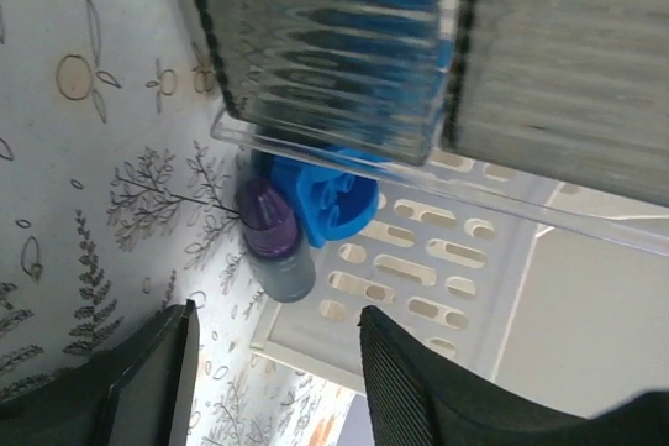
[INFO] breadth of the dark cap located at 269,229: 1.6cm
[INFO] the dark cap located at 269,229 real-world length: 2.6cm
